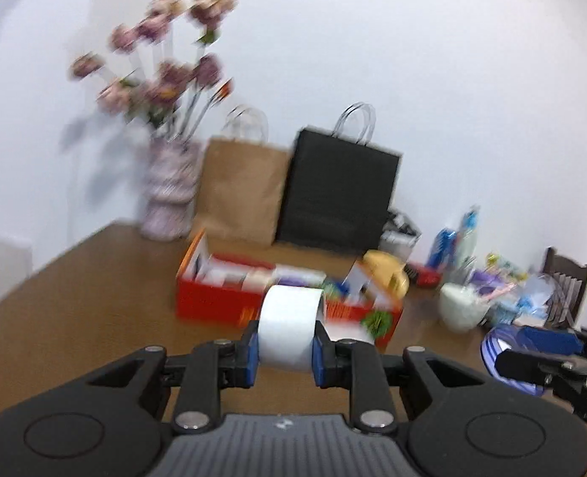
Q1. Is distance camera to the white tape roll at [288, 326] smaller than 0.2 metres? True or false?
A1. true

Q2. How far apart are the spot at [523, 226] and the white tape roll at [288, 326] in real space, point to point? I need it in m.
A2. Measured in 3D, the distance from the spot at [523, 226] to the white tape roll at [288, 326] is 1.203 metres.

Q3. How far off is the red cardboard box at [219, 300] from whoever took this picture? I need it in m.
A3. The range from the camera to the red cardboard box at [219, 300] is 0.394 metres.

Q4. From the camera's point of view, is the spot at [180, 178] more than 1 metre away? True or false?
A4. false

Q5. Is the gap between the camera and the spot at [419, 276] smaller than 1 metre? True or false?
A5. true

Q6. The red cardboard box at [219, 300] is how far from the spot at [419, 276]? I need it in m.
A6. The estimated distance from the red cardboard box at [219, 300] to the spot at [419, 276] is 0.615 metres.

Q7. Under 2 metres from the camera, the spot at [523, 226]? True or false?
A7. true

